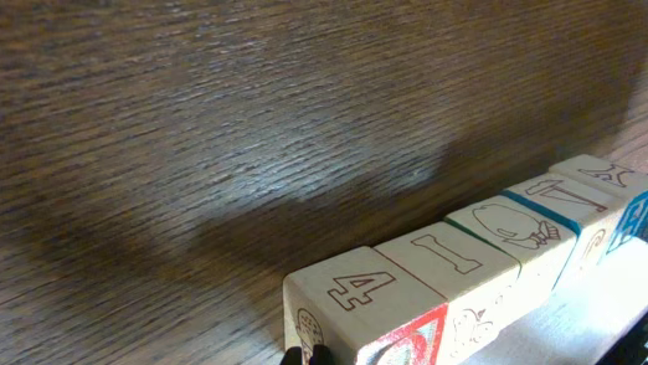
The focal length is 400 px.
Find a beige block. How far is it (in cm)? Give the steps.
Location: (461, 266)
Opposite edges: (432, 224), (487, 342)
Size in the image = √((487 − 432)² + (342 − 224)²) = 130 px
Physical size ≈ 3.7 cm
Depth = focal length × physical size ÷ size in the image = 400 × 3.7 ÷ 130 = 11.4 cm
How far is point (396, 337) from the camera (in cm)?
8.9
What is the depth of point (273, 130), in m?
0.09
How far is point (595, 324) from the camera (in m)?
0.35
